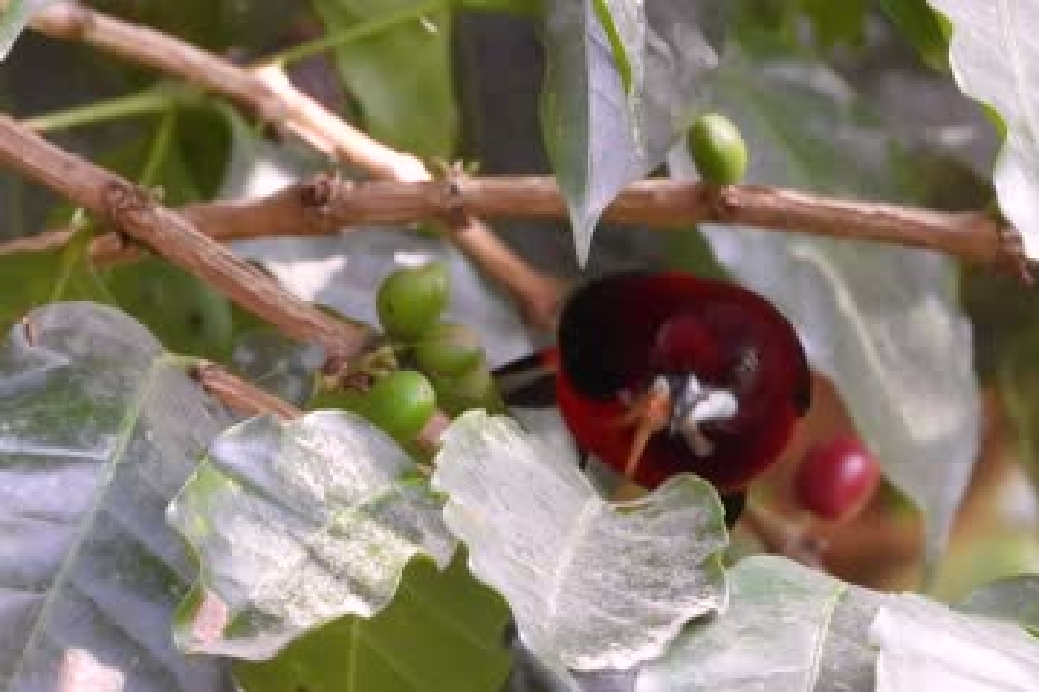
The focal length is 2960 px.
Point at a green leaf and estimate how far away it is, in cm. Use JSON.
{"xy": [855, 282], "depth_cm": 61.8}
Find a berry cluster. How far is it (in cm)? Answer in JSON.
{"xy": [415, 360], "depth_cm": 55.1}
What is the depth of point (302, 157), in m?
0.620
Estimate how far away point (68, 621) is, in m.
0.461
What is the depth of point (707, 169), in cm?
53.9
